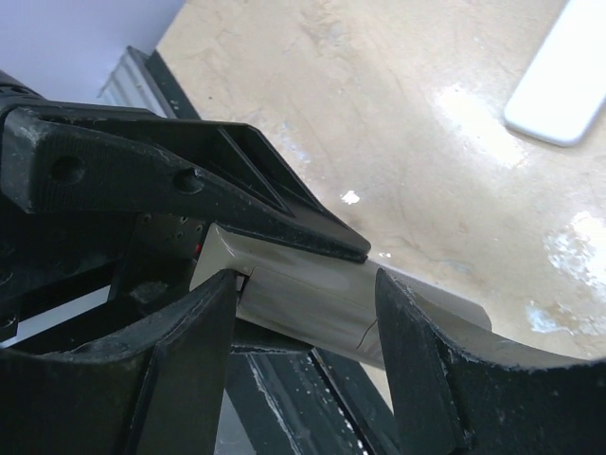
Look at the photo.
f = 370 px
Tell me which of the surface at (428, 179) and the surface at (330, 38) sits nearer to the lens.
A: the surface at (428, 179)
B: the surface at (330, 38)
A: the surface at (428, 179)
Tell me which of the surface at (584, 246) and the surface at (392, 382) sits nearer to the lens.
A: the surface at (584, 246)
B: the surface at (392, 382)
B: the surface at (392, 382)
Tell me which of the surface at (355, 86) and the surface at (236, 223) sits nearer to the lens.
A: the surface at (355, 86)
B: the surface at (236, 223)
B: the surface at (236, 223)
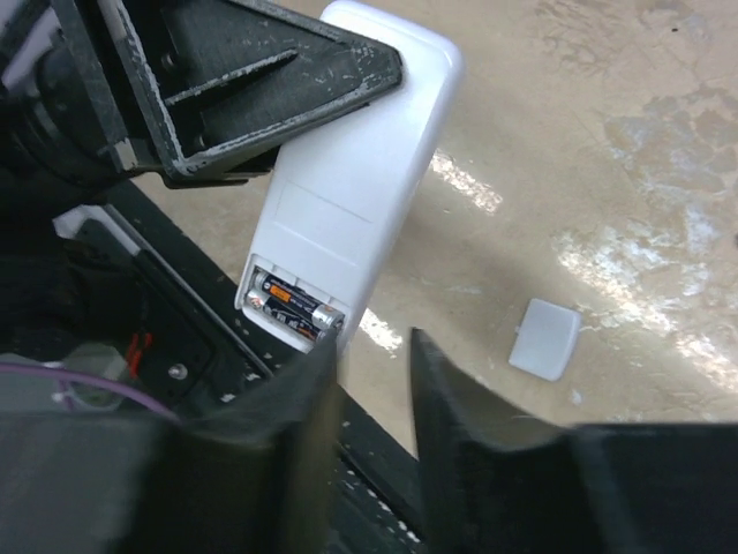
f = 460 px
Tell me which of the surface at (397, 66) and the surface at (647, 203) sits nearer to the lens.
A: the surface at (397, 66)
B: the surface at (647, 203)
A: the surface at (397, 66)
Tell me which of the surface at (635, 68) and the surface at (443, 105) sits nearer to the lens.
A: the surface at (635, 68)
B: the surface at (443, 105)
B: the surface at (443, 105)
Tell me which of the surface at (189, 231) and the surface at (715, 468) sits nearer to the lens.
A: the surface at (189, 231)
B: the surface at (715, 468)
B: the surface at (715, 468)
